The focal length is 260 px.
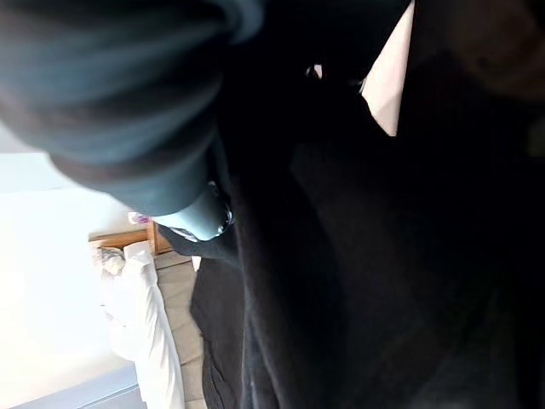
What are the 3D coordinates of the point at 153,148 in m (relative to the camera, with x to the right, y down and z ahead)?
(-0.031, -0.018, 0.072)

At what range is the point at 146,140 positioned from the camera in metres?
0.068

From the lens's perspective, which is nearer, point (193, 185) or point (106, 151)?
point (106, 151)

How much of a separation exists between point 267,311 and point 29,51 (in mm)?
80

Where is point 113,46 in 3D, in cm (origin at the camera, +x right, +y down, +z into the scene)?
(-2.9, -3.3, 4.9)

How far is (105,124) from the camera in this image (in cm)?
6.1

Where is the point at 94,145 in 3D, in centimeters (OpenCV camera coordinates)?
(-4.3, -1.8, 6.5)

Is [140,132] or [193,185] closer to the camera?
[140,132]

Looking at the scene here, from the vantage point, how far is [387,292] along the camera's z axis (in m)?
0.083

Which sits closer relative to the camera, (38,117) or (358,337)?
(38,117)

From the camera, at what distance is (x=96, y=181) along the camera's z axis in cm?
7.8

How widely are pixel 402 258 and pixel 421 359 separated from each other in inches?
1.47

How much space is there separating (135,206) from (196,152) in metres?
0.032

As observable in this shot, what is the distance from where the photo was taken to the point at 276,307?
0.077 metres

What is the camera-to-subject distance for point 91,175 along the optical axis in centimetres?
7.6

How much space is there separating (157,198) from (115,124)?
0.031 m

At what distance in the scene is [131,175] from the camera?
7.7cm

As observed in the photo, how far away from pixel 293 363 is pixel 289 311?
1.4cm

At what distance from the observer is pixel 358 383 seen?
0.075m

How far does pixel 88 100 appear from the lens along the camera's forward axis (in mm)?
56

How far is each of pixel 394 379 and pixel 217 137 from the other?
4.07 inches
